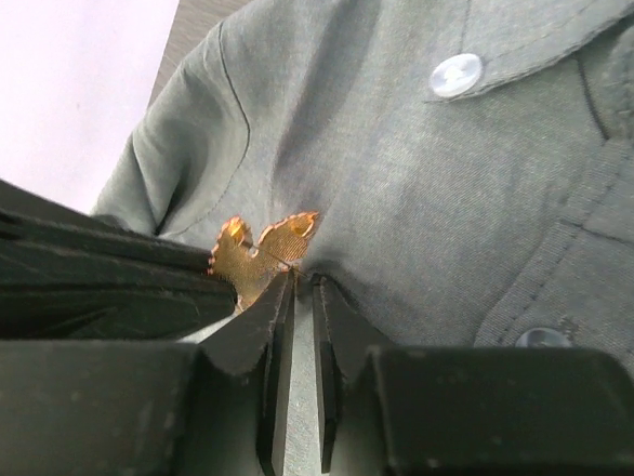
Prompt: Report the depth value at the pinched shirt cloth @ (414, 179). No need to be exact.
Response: 117 millimeters.

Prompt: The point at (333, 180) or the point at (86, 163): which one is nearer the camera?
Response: The point at (333, 180).

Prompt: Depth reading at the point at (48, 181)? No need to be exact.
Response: 466 millimeters.

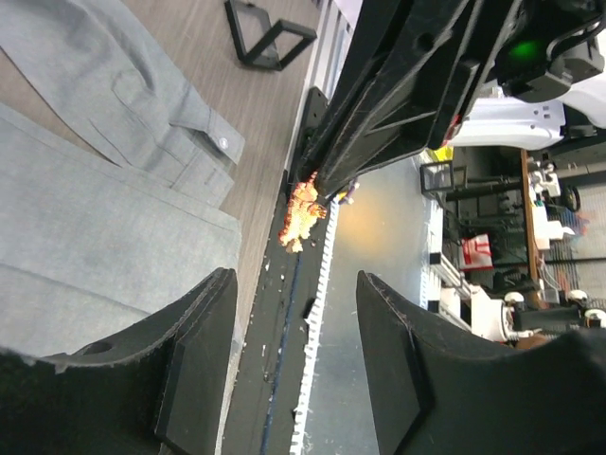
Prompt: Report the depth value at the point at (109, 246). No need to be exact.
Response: 294 millimeters.

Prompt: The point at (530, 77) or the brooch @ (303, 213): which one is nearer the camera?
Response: The brooch @ (303, 213).

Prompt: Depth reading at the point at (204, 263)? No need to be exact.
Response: 363 millimeters.

